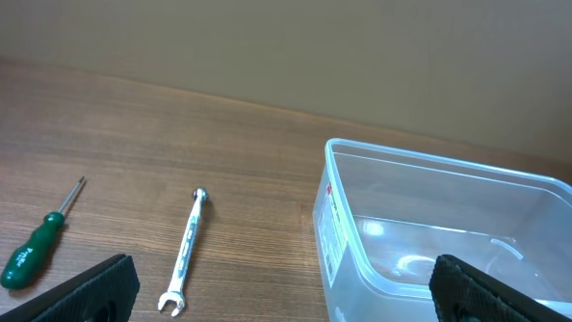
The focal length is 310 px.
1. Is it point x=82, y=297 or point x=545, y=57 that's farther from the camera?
Farther: point x=545, y=57
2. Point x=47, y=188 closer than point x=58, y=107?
yes
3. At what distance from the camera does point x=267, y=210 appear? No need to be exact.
Around 0.36 m.
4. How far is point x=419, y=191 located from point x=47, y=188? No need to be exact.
They're about 0.41 m apart.
